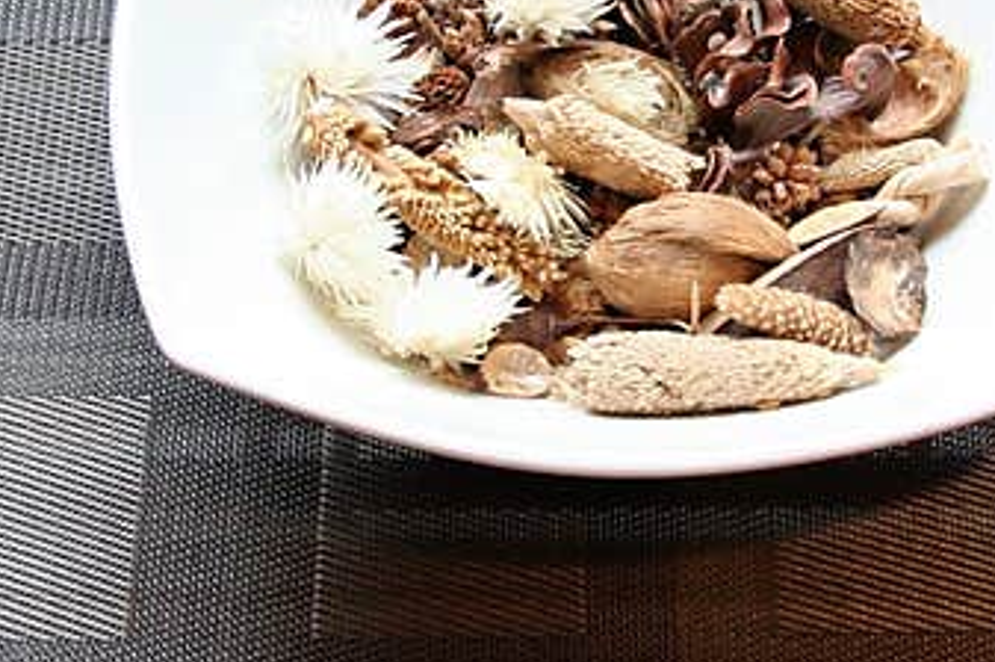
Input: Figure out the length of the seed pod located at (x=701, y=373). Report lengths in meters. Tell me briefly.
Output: Best guess, 0.071 m.
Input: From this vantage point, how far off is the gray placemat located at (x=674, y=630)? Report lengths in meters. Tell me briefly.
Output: Maybe 0.561 m.
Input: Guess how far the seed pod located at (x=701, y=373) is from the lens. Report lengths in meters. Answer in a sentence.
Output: That's 0.530 m.
